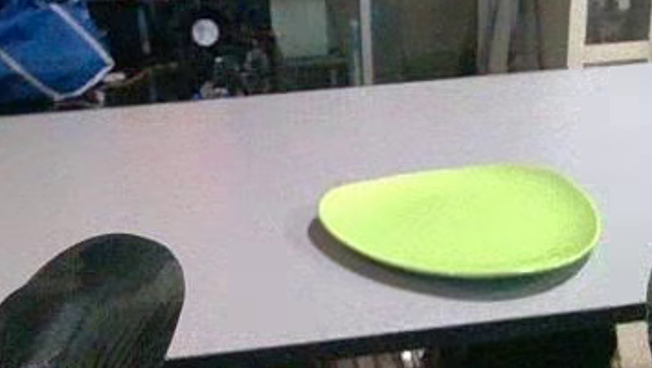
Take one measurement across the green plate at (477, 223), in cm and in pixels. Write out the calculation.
Physical span ≈ 20.3 cm
Edge pixels: (318, 223), (601, 223)
Apparent span = 601 − 318 = 283 px
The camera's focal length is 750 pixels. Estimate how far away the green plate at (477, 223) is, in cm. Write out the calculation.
Distance = focal length × physical span ÷ apparent span = 750 × 20.3 ÷ 283 = 53.8 cm
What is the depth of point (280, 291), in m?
0.486
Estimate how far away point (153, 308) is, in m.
0.092
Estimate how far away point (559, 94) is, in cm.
92.8
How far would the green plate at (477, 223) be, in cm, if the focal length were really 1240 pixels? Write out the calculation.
Distance = focal length × physical span ÷ apparent span = 1240 × 20.3 ÷ 283 = 88.9 cm
